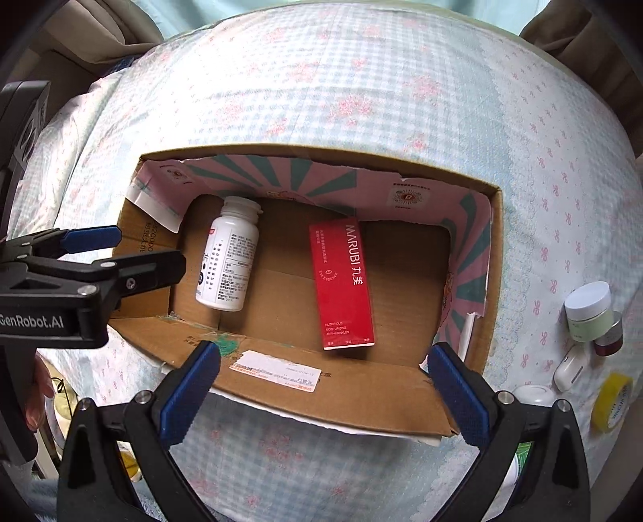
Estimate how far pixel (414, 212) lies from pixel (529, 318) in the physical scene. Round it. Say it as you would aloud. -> seven inches
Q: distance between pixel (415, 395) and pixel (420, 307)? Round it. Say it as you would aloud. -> three inches
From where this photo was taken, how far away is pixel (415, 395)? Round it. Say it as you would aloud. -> six inches
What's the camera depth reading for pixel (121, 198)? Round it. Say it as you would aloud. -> twelve inches
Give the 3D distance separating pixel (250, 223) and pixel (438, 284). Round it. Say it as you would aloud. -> seven inches
